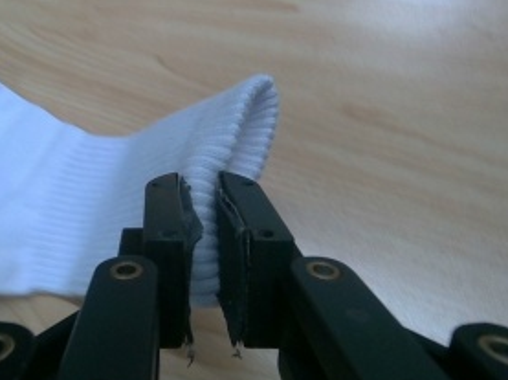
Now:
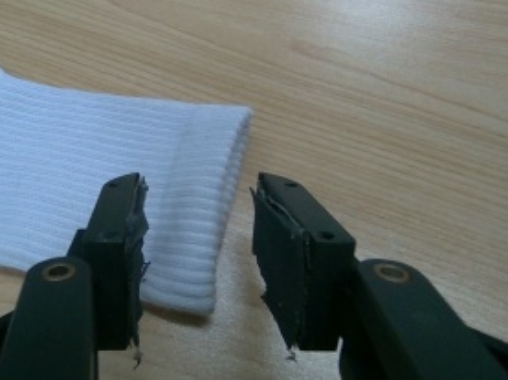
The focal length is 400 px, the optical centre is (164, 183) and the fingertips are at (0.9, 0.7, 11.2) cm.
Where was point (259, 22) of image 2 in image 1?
[310, 86]
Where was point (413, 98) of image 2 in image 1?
[461, 161]
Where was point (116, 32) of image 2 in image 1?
[177, 99]
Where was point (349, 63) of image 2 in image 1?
[399, 126]
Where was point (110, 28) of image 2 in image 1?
[172, 96]
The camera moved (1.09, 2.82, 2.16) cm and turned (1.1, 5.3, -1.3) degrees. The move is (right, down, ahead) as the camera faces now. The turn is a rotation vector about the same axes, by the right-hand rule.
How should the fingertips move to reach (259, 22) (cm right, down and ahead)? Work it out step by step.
Same point in image 1: (310, 86)
Lens distortion: small
Corrected for the turn = (310, 86) rotated by (-1.1, -5.3, 1.3) degrees = (271, 100)
Parallax in y = 100 - 22 = 78 px
Pixels from centre = 100 - 183 = -83 px
Depth = (focal length · move down - pixels from centre · move ahead) / parallax = (400 · 2.82 - (-83) · 2.16) / 78 = (1128 - (-179.28)) / 78 = 1307.28 / 78 = 16.8 cm
Right of the camera = (x - centre x) · depth / focal length = (259 - 164) · 16.8 / 400 = 4.0 cm
Down from the camera = (y - centre y) · depth / focal length = (22 - 183) · 16.8 / 400 = -6.8 cm
Offset = (right, down, depth) - fingertips = (4.0, -6.8, 16.8) - (0.9, 0.7, 11.2) = (3.1, -7.5, 5.6) cm
Would closing now pinch that exact spot? no
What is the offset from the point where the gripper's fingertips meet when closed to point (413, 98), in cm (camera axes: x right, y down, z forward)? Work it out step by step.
Same point in image 1: (461, 161)
Lens distortion: small
Corrected for the turn = (461, 161) rotated by (-1.1, -5.3, 1.3) degrees = (407, 176)
Parallax in y = 176 - 98 = 78 px
Pixels from centre = 176 - 183 = -7 px
Depth = (focal length · move down - pixels from centre · move ahead) / parallax = (400 · 2.82 - (-7) · 2.16) / 78 = (1128 - (-15.12)) / 78 = 1143.12 / 78 = 14.7 cm
Right of the camera = (x - centre x) · depth / focal length = (413 - 164) · 14.7 / 400 = 9.2 cm
Down from the camera = (y - centre y) · depth / focal length = (98 - 183) · 14.7 / 400 = -3.1 cm
Offset = (right, down, depth) - fingertips = (9.2, -3.1, 14.7) - (0.9, 0.7, 11.2) = (8.3, -3.8, 3.5) cm
Would closing now pinch that exact spot? no
